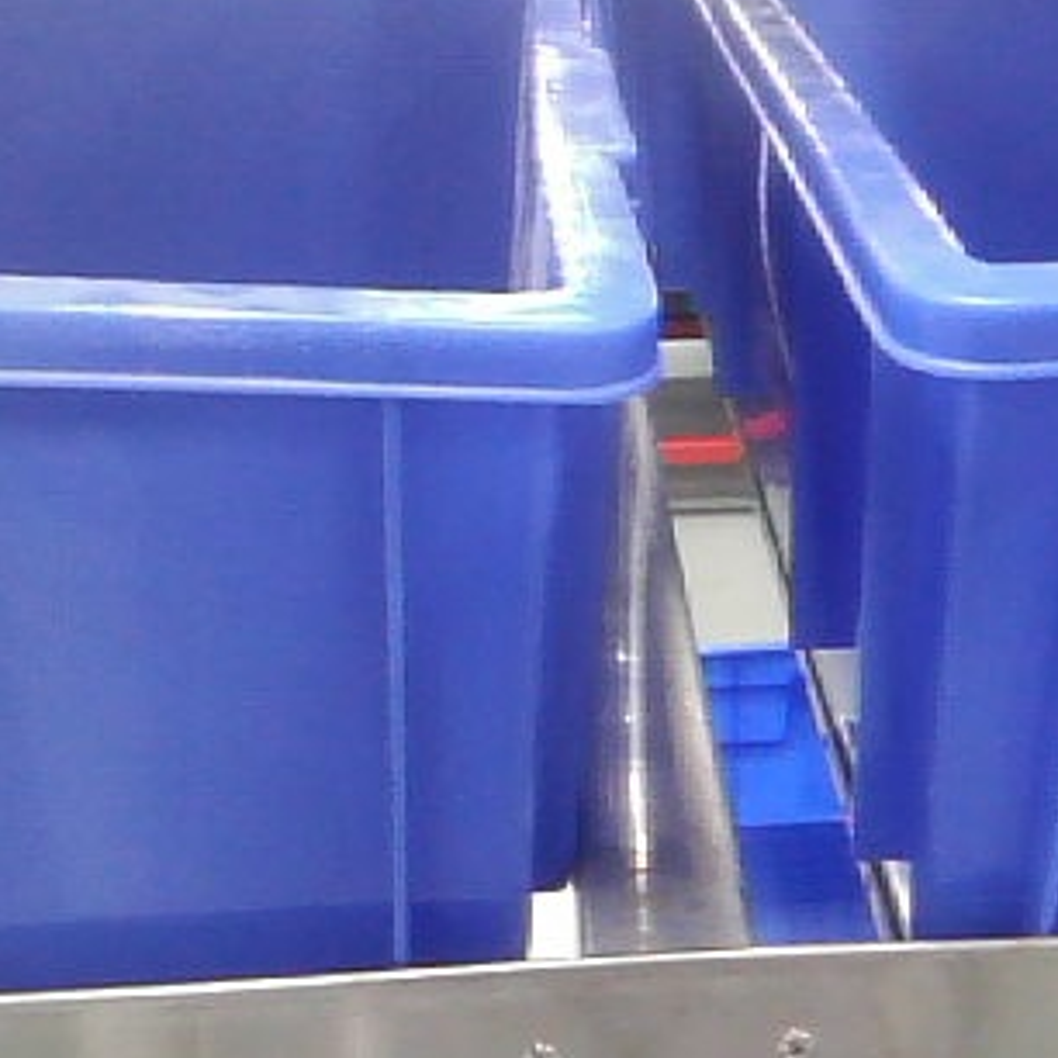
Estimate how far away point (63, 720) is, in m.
0.340
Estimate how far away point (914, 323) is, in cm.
29.9
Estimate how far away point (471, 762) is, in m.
0.355
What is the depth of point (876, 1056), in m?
0.388
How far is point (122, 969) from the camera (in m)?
0.373
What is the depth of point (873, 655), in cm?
38.1
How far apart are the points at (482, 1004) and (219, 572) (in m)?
0.110
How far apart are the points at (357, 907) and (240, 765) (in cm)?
4.4
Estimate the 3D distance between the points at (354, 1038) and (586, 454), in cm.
13.6
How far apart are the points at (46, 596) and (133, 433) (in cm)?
3.9
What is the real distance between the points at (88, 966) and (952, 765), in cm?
19.3
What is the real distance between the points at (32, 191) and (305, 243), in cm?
9.5
